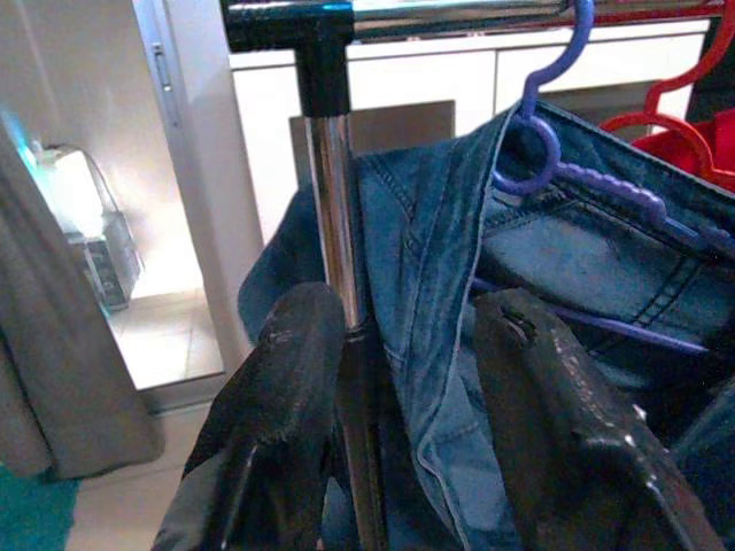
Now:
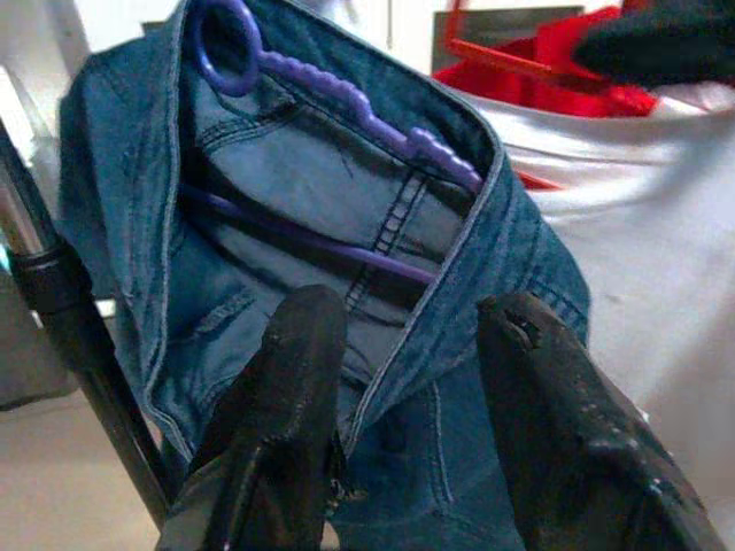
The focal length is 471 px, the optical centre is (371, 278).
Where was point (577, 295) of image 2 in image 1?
out of view
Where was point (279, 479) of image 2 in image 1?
on the gripper
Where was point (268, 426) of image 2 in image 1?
on the gripper
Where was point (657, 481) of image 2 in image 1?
on the gripper
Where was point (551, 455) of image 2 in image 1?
on the gripper
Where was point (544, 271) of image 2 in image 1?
out of view
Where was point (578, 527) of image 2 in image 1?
on the gripper
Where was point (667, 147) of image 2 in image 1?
out of view
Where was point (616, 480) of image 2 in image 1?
on the gripper
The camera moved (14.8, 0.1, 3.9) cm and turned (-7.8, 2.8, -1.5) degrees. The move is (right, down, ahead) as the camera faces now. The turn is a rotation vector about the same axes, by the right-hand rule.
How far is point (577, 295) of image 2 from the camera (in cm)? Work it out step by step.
Match in image 1: out of view, so can't triangulate
Depth ≈ 17.3 cm
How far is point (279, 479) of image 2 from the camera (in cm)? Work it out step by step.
Match in image 1: it moves with the camera, so can't triangulate
Depth ≈ 6.0 cm
